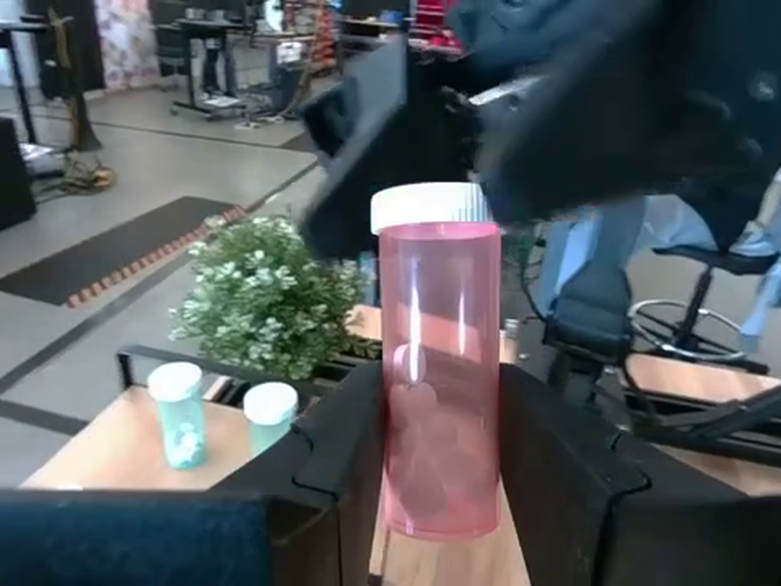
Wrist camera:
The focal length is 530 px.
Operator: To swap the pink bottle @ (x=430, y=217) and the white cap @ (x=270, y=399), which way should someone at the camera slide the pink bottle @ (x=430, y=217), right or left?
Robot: left
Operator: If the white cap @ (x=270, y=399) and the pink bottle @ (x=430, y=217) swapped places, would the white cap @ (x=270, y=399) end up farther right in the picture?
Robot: yes
